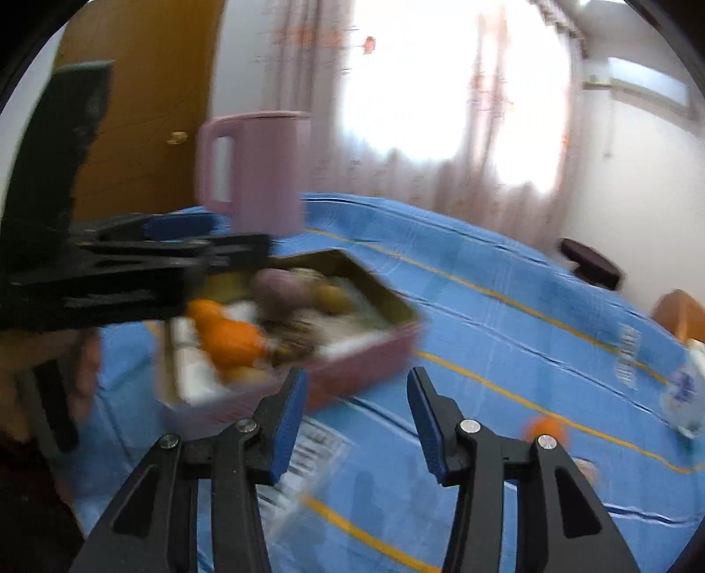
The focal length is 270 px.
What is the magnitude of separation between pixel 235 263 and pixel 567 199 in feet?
8.397

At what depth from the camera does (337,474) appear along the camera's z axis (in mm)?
140

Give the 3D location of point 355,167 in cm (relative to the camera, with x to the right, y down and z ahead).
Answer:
(0.2, -55.5, 100.7)

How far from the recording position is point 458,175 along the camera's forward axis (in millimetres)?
1204

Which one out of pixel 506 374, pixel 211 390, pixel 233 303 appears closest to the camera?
pixel 211 390

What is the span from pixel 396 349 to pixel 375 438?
0.067 meters

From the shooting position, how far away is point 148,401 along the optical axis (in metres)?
0.153

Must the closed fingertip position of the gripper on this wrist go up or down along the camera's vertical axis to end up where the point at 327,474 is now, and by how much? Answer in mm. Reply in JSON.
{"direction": "down", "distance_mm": 66}

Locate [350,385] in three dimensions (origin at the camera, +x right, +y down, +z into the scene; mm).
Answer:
(-3, 58, 186)

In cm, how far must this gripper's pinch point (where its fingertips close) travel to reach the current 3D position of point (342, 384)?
5.6

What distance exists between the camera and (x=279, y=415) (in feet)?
0.270

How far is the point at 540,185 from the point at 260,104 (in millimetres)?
1884

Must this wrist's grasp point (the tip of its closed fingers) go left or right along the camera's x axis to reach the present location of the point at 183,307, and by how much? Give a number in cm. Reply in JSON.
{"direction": "left", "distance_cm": 6.1}

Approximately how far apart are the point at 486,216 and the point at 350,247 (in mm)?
1381

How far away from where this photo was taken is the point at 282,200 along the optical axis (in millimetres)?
403

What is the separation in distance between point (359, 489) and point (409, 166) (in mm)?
1268

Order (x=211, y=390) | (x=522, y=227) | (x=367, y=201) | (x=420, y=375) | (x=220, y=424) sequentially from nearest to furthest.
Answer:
(x=420, y=375) < (x=220, y=424) < (x=211, y=390) < (x=367, y=201) < (x=522, y=227)

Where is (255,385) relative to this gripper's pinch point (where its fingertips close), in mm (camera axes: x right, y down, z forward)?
(-57, 10, 10)

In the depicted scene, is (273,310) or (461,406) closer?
(461,406)

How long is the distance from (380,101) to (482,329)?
105.3 centimetres

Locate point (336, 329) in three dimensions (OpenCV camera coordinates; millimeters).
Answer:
(-18, 24, 253)

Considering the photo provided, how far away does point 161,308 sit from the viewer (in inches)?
3.07

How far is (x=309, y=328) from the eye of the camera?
0.216 metres

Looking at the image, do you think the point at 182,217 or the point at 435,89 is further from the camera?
the point at 435,89

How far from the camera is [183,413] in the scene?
0.391ft

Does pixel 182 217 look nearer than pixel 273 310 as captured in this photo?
Yes

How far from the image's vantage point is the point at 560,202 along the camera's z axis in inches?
64.92
